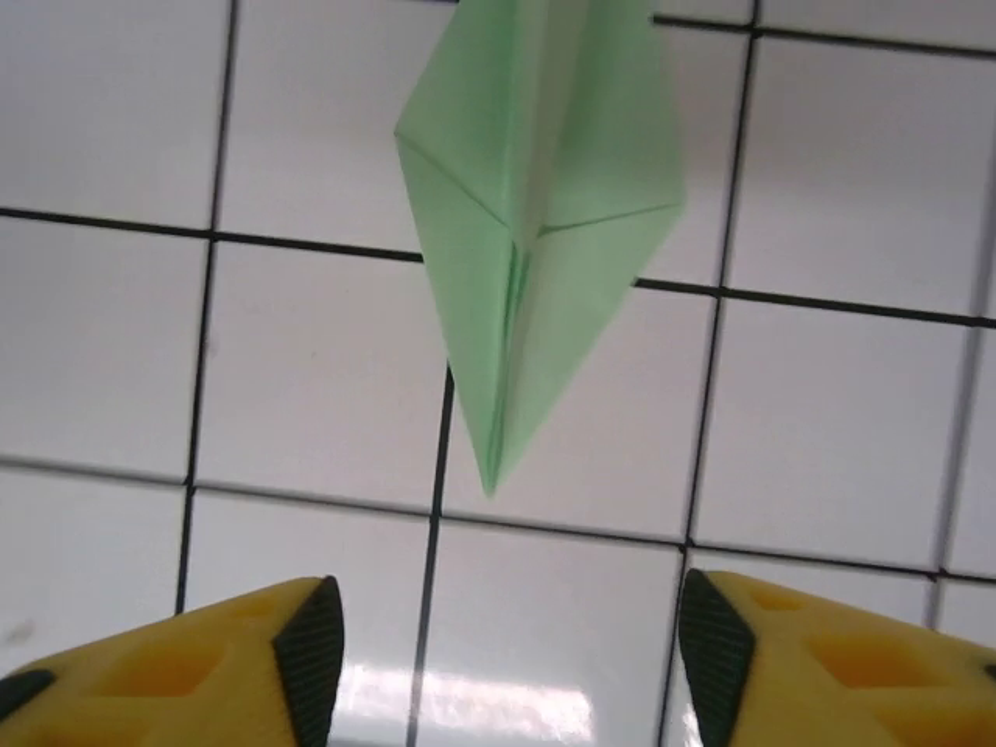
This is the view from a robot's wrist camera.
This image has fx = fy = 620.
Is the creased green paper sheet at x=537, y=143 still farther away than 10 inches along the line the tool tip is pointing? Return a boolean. false
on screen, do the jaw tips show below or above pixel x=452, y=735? above
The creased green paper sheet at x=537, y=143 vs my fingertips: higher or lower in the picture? higher
